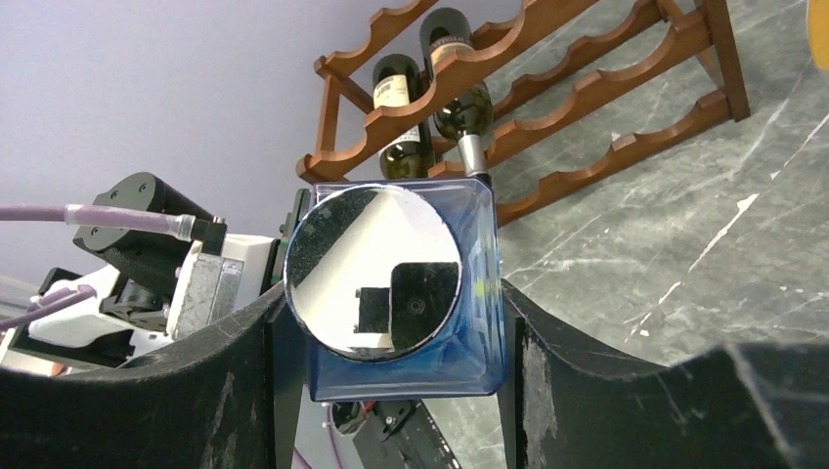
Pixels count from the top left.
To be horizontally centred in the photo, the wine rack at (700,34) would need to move left.
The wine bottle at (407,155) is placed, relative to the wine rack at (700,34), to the left in this shot.
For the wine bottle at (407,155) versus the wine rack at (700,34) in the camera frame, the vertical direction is down.
